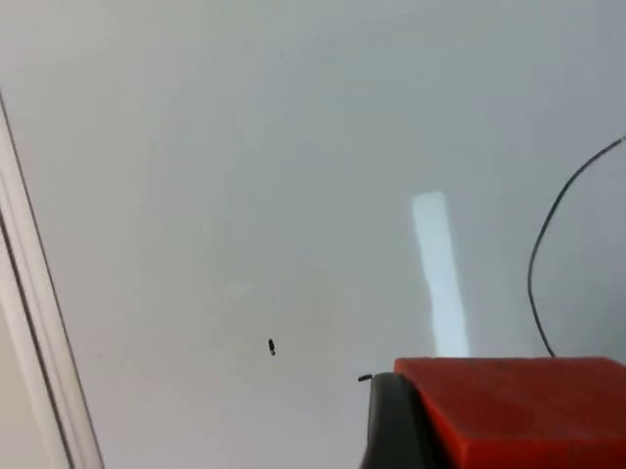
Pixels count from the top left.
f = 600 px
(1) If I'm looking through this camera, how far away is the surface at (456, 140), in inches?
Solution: About 9.3 inches from the camera.
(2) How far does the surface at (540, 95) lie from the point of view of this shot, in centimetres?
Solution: That's 24.0 centimetres.
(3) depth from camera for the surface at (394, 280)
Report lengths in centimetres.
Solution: Its depth is about 23.5 centimetres.
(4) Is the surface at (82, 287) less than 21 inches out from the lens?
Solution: Yep.
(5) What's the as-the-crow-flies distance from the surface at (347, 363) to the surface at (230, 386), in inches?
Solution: 1.8 inches
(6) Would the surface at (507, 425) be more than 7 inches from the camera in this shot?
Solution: Nope.
